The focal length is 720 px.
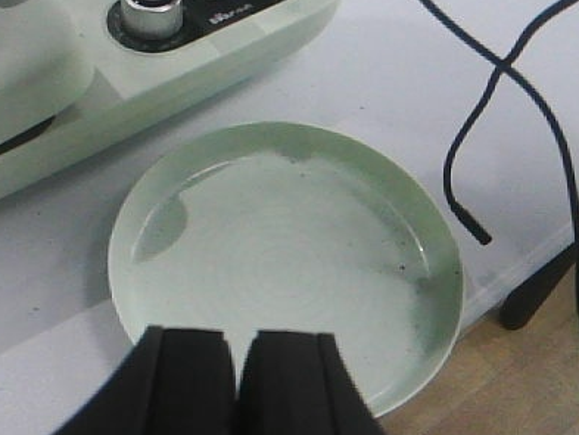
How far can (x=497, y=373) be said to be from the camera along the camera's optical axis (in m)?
1.25

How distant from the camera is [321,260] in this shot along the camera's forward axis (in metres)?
0.40

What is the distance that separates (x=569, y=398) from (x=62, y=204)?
1.08 meters

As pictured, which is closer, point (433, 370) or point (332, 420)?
point (332, 420)

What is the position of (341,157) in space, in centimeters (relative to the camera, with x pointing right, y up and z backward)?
(3.0, 3.6, -43.1)

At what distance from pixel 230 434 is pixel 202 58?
0.33m

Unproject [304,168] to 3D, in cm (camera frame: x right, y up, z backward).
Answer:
(0.9, 2.9, -43.1)

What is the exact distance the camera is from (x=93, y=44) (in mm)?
390

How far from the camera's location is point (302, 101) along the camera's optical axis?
0.47 meters

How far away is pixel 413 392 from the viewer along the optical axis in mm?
342

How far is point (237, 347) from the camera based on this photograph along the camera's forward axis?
0.36 meters

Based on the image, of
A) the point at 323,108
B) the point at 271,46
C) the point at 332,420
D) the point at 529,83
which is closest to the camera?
the point at 332,420

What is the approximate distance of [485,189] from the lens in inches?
17.68

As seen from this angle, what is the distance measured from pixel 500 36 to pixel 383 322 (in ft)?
0.83

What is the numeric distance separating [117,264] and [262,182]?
0.10 metres

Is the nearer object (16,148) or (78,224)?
(16,148)

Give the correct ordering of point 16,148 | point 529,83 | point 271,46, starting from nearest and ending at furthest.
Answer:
point 16,148 < point 271,46 < point 529,83

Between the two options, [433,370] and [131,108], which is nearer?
[433,370]

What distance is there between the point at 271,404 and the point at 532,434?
1.22m

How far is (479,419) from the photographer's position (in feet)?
3.96

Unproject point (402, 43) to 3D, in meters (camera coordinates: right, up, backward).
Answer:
(0.079, 0.121, -0.511)

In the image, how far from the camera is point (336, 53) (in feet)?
1.63

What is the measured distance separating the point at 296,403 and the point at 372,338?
28.8 cm
